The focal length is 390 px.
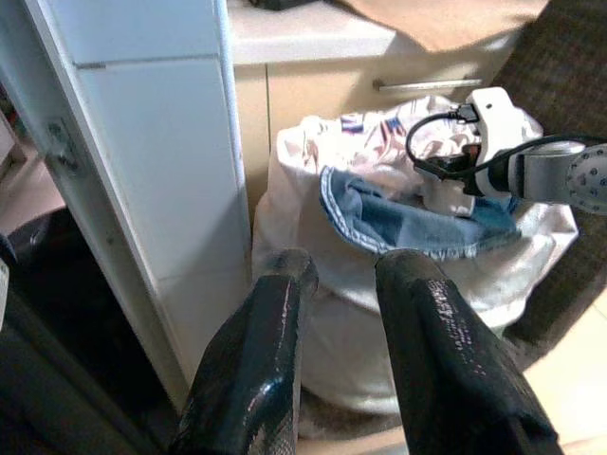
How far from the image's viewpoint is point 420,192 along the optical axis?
1.555ft

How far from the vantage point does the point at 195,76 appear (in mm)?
335

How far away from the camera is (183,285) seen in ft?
1.634

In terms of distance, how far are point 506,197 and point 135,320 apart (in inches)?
18.96

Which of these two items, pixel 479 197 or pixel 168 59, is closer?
pixel 168 59

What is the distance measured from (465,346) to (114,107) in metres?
0.354

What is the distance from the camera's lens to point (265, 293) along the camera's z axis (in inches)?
2.89

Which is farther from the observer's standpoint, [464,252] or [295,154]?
[295,154]

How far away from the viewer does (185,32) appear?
12.23 inches

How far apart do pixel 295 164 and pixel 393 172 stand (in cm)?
16.6

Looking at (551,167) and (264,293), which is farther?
(551,167)

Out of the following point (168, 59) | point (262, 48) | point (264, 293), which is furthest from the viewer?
point (262, 48)

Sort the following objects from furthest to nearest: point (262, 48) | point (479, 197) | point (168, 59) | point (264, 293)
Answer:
point (262, 48), point (479, 197), point (168, 59), point (264, 293)

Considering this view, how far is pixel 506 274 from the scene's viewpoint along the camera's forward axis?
0.392 metres

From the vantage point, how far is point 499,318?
16.68 inches

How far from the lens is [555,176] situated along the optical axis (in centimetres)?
32.7

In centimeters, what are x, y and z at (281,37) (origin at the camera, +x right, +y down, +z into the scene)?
(-3.3, -27.4, 54.6)

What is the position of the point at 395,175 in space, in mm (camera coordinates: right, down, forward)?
(118, -68, 499)

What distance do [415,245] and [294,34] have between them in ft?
1.253

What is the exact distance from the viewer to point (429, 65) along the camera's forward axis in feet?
2.025

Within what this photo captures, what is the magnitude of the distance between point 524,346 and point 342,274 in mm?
391

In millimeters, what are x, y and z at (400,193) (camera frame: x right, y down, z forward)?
(121, -43, 482)
